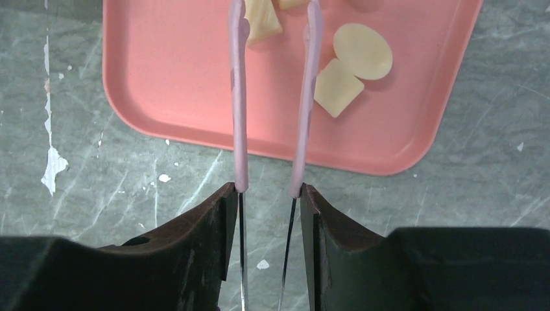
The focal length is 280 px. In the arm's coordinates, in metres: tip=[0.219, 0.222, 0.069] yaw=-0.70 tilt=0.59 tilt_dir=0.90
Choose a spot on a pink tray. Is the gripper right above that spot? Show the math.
Pink tray: at (167, 83)
Where the gripper would land: (273, 161)
Gap right in the picture ≈ -0.072 m
Gap up in the picture ≈ 0.053 m
Picture right, in the arm's axes = (cos(yaw), sin(yaw)) = (cos(-0.70), sin(-0.70)) = (0.765, -0.644)
Picture up, in the arm's axes = (-sin(yaw), cos(yaw)) = (0.644, 0.765)
Move = gap right × picture right + gap up × picture up = -0.072 × (0.765, -0.644) + 0.053 × (0.644, 0.765) = (-0.021, 0.087) m
Target = tip + move = (0.219, 0.222) + (-0.021, 0.087) = (0.198, 0.309) m
Distance to move = √((-0.021)² + 0.087²) = 0.089 m
Lined up (within 0.02 m)? 0.089 ≥ 0.02, so no
